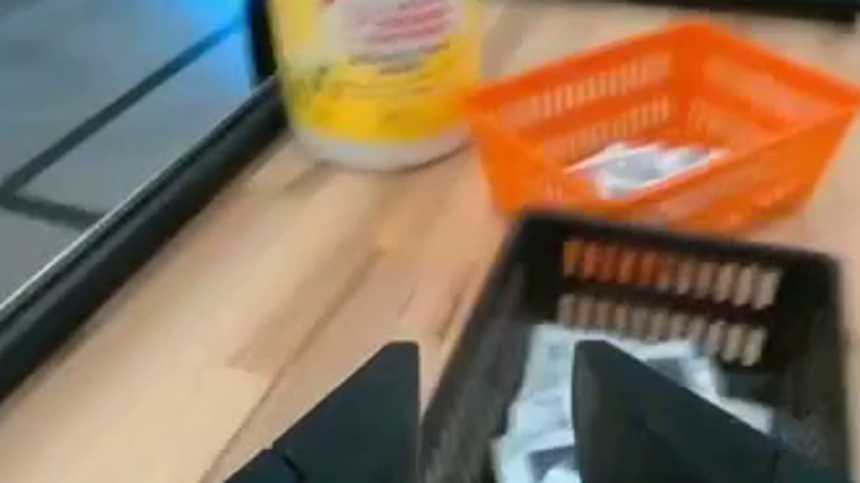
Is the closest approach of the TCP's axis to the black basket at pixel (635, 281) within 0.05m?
no
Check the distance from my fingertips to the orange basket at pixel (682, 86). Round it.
about 0.38m
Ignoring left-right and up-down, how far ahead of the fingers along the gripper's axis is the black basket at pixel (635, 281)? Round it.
about 0.19m
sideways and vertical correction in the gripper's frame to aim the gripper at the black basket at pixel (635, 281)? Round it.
right 0.07m, down 0.07m
